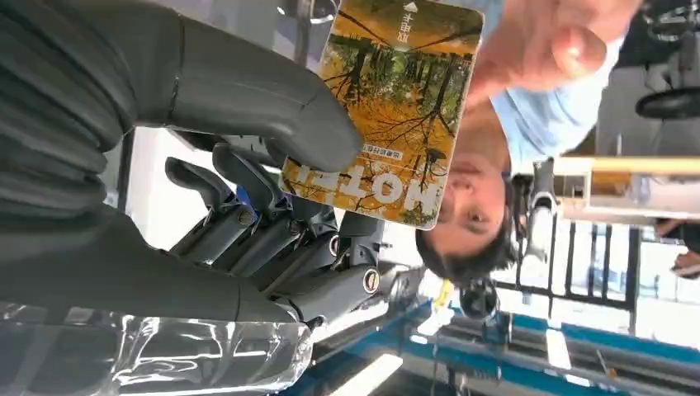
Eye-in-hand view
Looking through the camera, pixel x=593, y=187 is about 2.385 metres away.
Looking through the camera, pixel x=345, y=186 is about 0.123 metres away.
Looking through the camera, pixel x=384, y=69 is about 0.126 metres away.
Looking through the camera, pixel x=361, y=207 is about 0.122 metres away.
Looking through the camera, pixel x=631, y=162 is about 2.078 metres away.
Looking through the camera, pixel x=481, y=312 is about 1.890 metres away.
